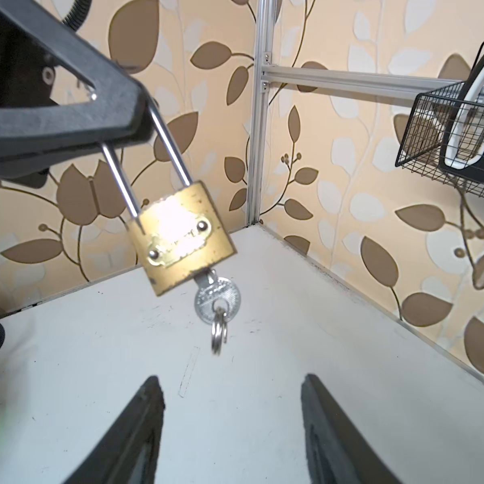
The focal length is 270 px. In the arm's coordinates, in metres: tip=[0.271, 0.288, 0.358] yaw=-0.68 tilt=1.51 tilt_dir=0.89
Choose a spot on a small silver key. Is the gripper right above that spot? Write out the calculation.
Small silver key: pixel (216, 295)
Spot straight below the gripper: below the image
Offset right in the image ≈ -0.005 m
Offset up in the image ≈ 0.014 m
Image right, in the arm's axes = (cos(yaw), sin(yaw)) = (cos(-0.68), sin(-0.68)) = (0.778, -0.629)
Image up, in the arm's axes = (-sin(yaw), cos(yaw)) = (0.629, 0.778)
Move = offset right * image right + offset up * image up = -0.005 * (0.778, -0.629) + 0.014 * (0.629, 0.778) = (0.005, 0.014) m
Goal = tip + move = (0.271, 0.288) + (0.005, 0.014) = (0.276, 0.302) m
Distance to move = sqrt(0.005^2 + 0.014^2) = 0.015 m
Lined up (within 0.02 m)? 0.015 < 0.02, so yes
